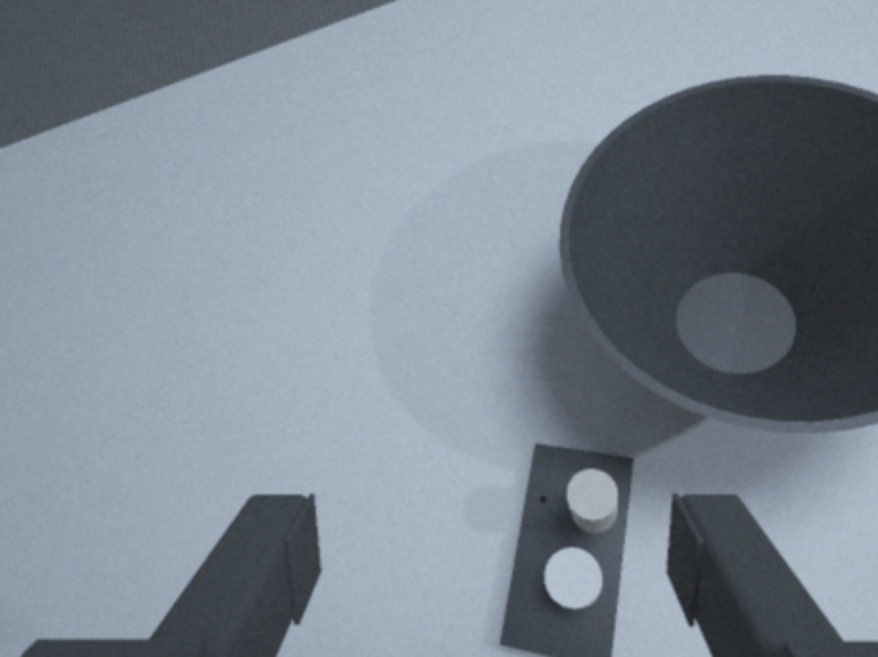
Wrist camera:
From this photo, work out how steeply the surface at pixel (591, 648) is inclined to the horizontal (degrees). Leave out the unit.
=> 0
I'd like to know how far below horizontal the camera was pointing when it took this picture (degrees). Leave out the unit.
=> 60
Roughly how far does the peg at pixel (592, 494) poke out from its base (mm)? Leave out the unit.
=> 39
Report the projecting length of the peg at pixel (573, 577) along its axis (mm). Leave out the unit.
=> 15
